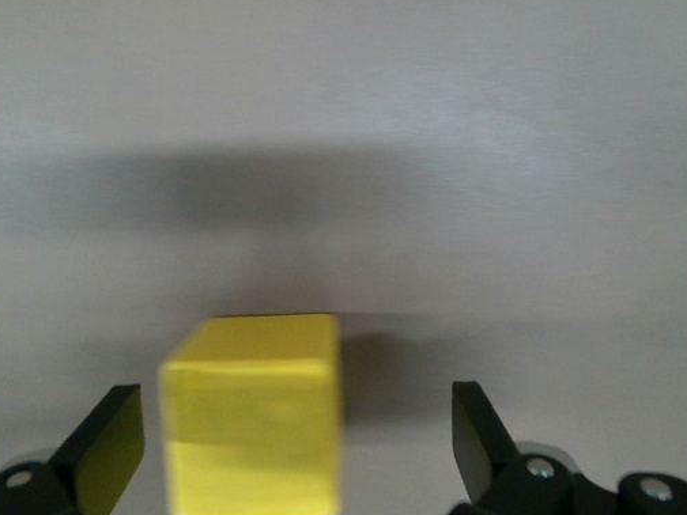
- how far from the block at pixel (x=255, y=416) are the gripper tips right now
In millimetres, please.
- 16 millimetres
